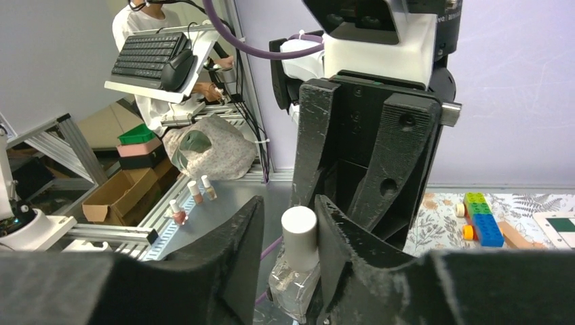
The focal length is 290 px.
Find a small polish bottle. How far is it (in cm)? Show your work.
Pixel: (208, 187)
Endpoints: (202, 176), (214, 199)
Apparent span = sqrt((214 - 202)^2 + (199 - 176)^2) = 26 px
True span ≈ 7.2 cm
Distance from the camera = focal length * true span / apparent span = 290 * 7.2 / 26 = 80.3 cm
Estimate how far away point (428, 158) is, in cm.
15.1
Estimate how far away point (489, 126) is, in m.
0.665
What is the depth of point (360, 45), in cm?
15.5
